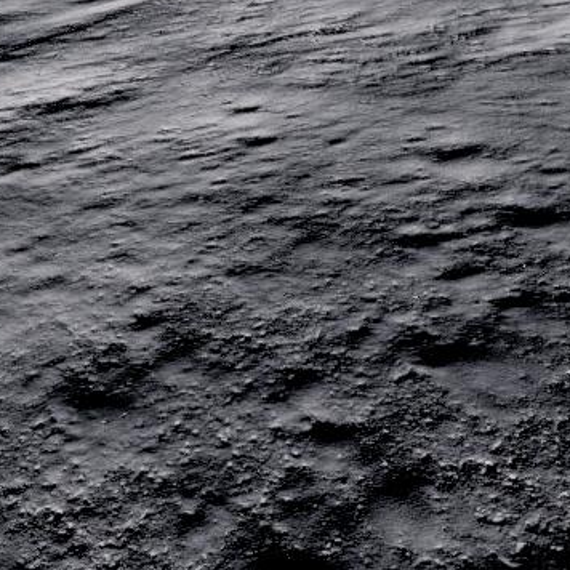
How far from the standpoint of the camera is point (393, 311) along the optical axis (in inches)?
371

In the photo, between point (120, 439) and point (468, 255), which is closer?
point (120, 439)

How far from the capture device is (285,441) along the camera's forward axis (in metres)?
7.52

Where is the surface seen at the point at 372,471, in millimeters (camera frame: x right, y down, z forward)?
(1121, 2513, 7119)

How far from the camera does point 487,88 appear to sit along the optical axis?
16072 millimetres

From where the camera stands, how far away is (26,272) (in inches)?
447

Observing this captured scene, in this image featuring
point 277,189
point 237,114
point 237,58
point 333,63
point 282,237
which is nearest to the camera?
point 282,237

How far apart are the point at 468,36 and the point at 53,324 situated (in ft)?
60.1

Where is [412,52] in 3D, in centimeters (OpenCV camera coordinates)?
(450, -855, 1991)

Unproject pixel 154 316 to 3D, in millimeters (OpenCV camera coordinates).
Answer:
(-2589, 617, 9770)

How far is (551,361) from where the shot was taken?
8.37 meters

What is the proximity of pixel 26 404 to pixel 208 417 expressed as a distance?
10.7 ft

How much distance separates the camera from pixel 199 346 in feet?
29.6

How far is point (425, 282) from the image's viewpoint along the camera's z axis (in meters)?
9.93

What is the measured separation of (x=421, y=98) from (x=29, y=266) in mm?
12326

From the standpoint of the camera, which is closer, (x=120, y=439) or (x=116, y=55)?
(x=120, y=439)

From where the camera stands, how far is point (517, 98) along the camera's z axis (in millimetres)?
15221

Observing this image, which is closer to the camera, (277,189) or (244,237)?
(244,237)

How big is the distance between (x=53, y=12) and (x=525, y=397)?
5502 centimetres

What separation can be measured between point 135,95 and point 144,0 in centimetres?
2472

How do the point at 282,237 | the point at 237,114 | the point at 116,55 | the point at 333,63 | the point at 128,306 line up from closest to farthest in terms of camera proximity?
the point at 128,306 → the point at 282,237 → the point at 237,114 → the point at 333,63 → the point at 116,55

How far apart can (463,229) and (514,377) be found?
3749 mm

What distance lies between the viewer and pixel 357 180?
1306 centimetres
